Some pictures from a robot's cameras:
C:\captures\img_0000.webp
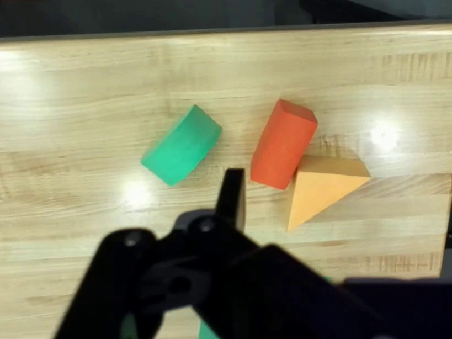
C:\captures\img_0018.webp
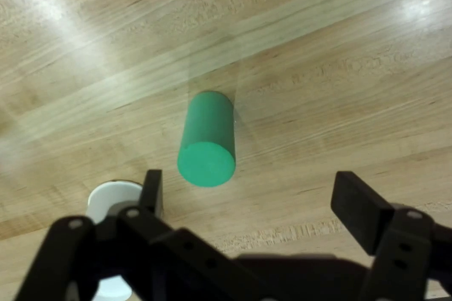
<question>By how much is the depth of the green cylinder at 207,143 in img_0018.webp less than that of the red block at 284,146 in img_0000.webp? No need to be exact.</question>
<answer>17 cm</answer>
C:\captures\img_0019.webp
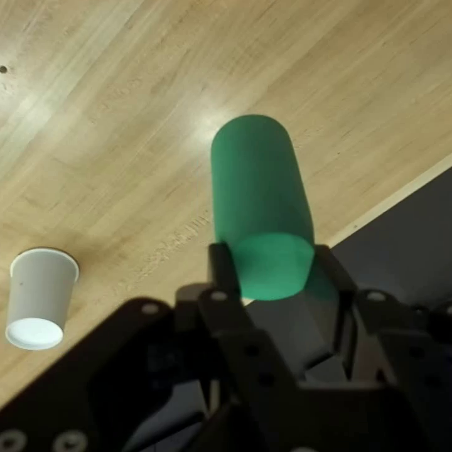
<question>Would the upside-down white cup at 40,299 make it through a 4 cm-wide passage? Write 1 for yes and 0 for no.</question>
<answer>0</answer>
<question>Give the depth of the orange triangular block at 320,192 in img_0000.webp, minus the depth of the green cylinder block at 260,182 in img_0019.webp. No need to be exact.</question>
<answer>22 cm</answer>
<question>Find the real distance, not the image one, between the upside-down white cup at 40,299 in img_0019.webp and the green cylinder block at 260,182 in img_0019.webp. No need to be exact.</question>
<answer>~37 cm</answer>
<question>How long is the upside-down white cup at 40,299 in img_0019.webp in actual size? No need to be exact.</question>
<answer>~11 cm</answer>
